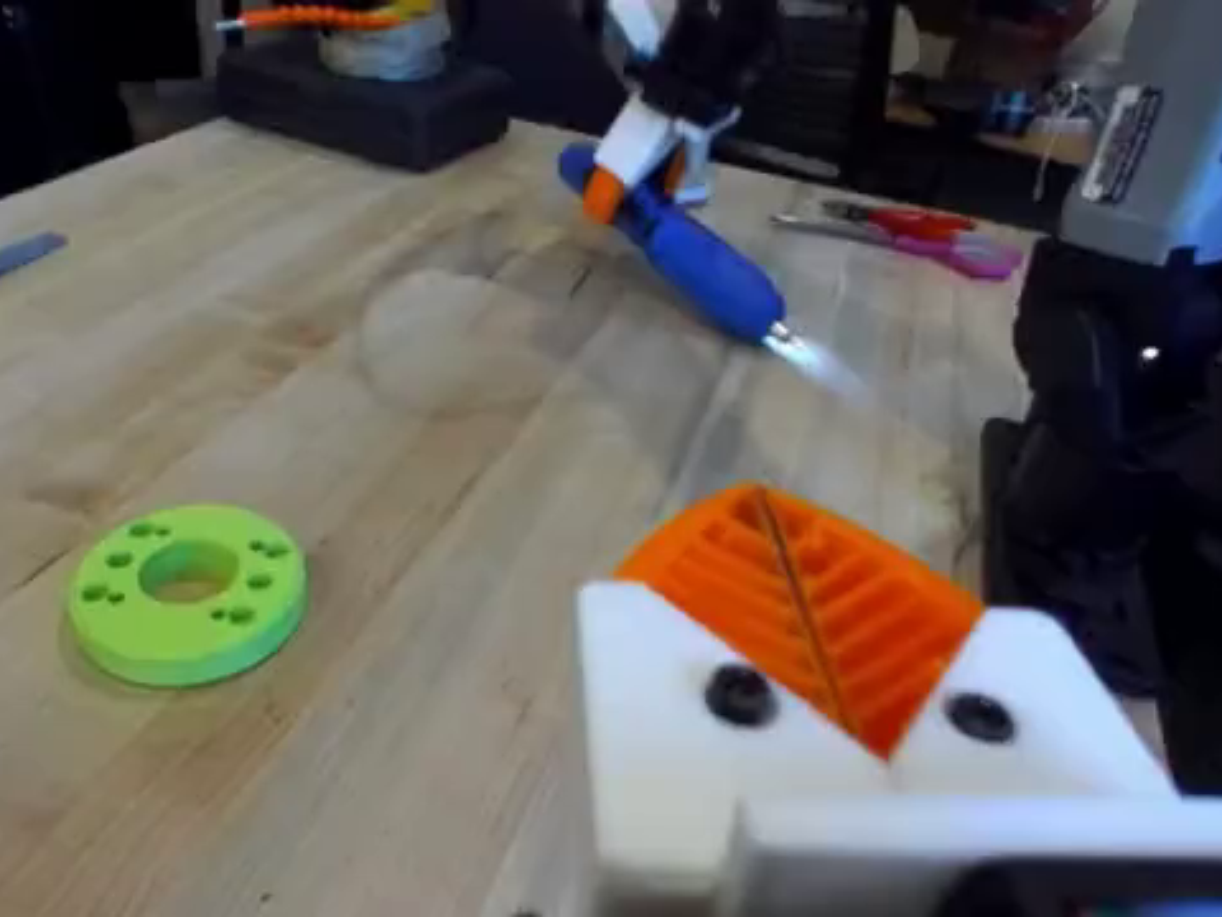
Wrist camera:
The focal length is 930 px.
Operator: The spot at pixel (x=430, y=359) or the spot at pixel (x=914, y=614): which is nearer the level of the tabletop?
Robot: the spot at pixel (x=430, y=359)
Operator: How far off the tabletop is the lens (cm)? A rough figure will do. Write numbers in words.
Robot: twenty-eight centimetres
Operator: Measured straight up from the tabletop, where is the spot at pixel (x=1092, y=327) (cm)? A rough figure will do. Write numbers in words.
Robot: twelve centimetres
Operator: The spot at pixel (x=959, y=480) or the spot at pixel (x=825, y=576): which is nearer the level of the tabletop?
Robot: the spot at pixel (x=959, y=480)
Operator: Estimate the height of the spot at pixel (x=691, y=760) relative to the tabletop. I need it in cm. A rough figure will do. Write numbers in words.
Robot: twenty-two centimetres
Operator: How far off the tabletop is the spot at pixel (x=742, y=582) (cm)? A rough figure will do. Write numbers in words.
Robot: twenty-one centimetres
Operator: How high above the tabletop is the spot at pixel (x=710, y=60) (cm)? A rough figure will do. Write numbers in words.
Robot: sixteen centimetres
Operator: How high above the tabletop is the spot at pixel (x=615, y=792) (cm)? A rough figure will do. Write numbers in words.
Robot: twenty-two centimetres
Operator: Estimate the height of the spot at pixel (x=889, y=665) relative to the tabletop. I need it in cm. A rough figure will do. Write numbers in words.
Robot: twenty-one centimetres
